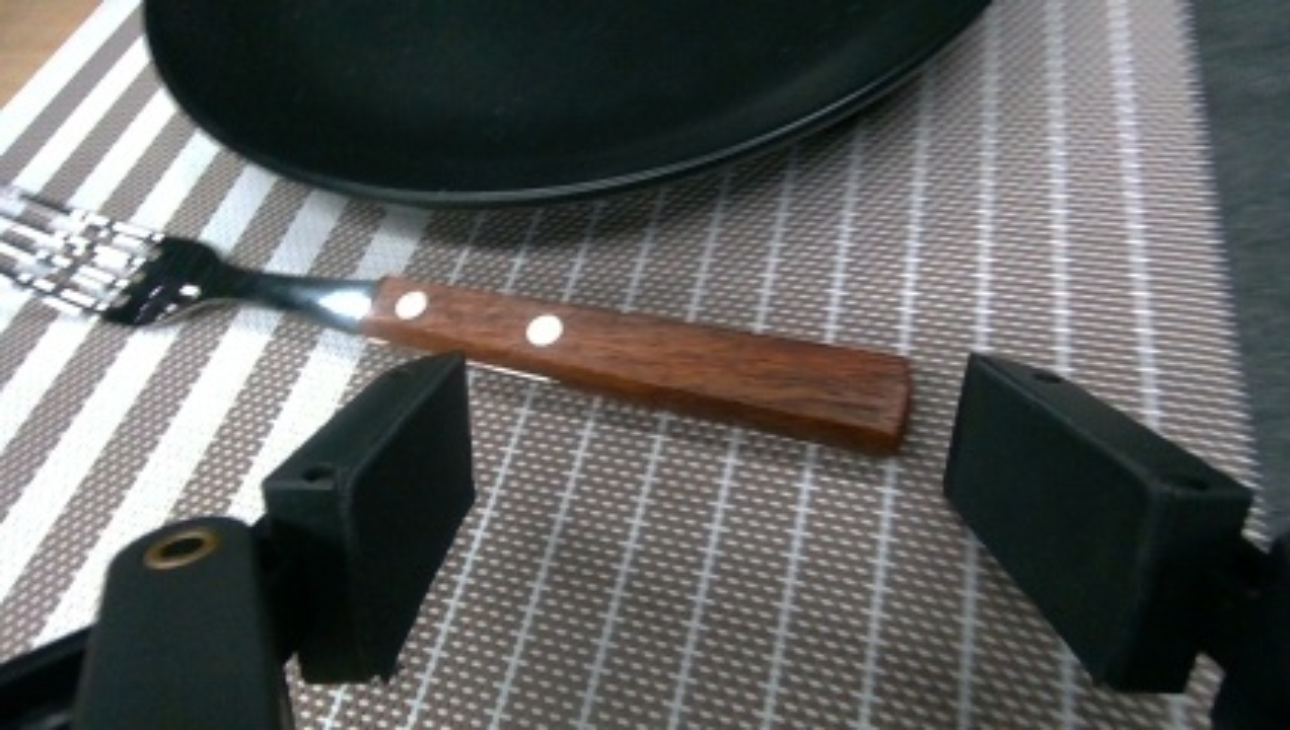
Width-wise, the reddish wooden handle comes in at 0.014 meters.
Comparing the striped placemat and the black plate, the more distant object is the black plate.
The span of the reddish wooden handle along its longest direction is 0.098 meters.
